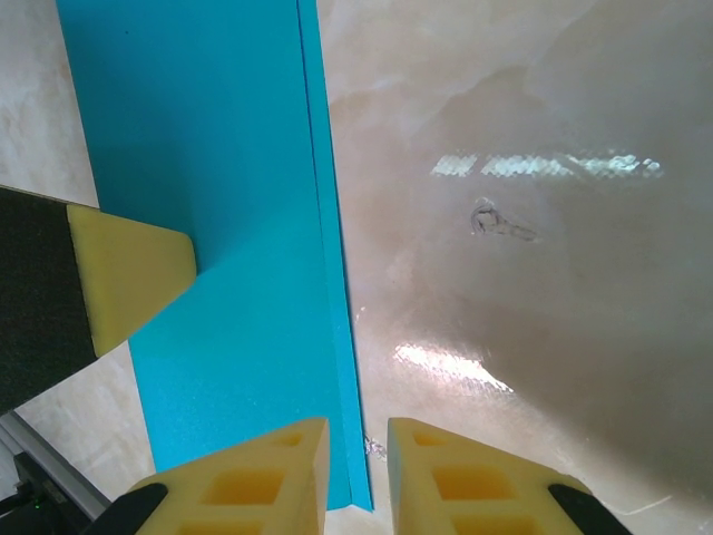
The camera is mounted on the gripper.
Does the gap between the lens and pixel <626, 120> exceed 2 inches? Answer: yes
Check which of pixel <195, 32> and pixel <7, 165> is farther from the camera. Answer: The more distant is pixel <7, 165>.
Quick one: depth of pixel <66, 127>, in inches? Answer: It's 8.3 inches away.
